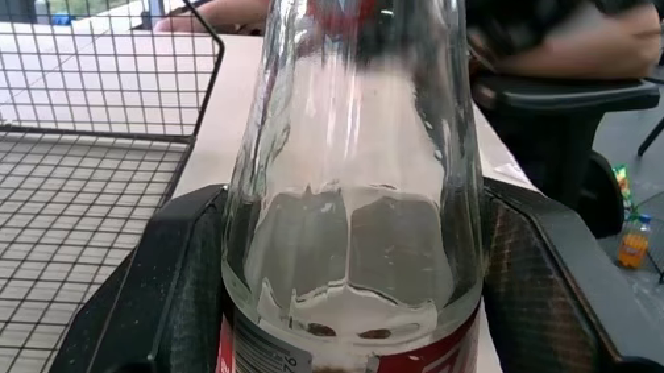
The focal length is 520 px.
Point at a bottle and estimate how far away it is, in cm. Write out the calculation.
Location: (345, 128)
Edge pixels: (240, 154), (478, 168)
Size in pixels = √((478 - 240)² + (168 - 154)²) = 238 px
True size ≈ 3.7 cm
Depth = focal length · true size / size in pixels = 520 · 3.7 / 238 = 8.1 cm
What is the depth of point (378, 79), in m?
0.08
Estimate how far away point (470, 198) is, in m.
0.08
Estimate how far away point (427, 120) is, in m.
0.08
